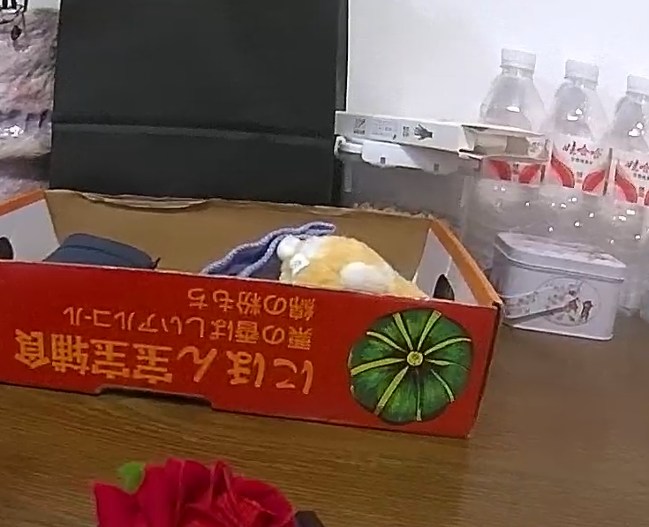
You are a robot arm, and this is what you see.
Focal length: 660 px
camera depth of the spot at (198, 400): 32.7 cm
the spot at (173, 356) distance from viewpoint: 31.2 cm
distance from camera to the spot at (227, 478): 12.1 cm
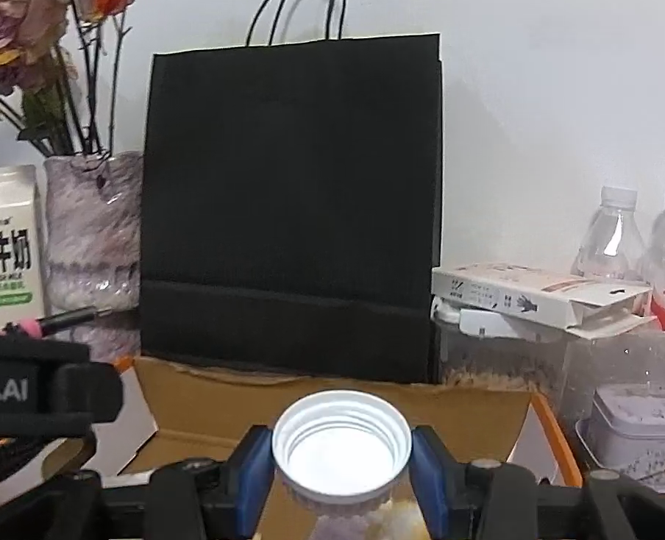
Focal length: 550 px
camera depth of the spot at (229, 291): 44.6 cm
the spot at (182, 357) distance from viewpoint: 46.5 cm
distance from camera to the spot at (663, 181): 43.7 cm
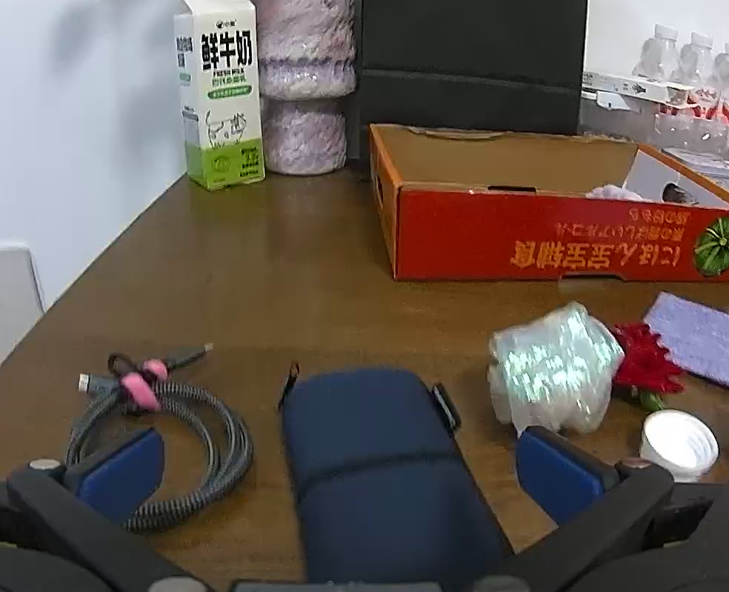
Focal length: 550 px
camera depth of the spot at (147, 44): 67.5 cm
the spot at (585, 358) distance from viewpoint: 23.6 cm
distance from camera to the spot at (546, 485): 12.3 cm
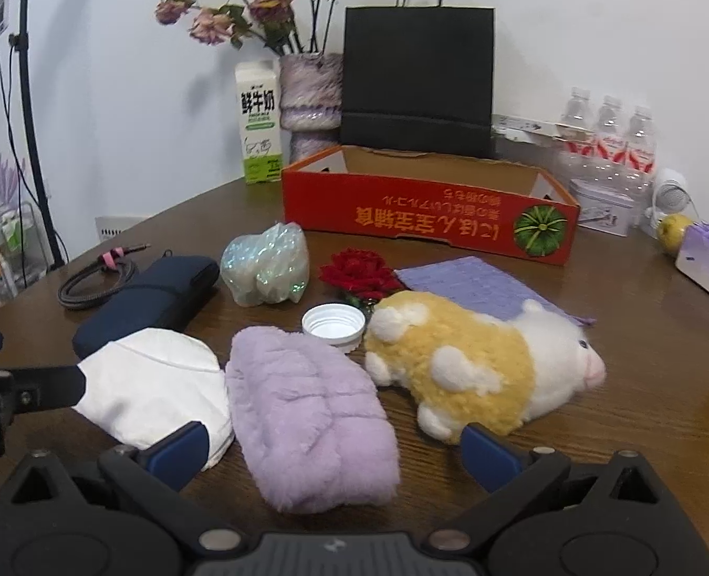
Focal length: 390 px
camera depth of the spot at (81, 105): 98.0 cm
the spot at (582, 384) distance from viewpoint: 18.1 cm
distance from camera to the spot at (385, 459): 13.8 cm
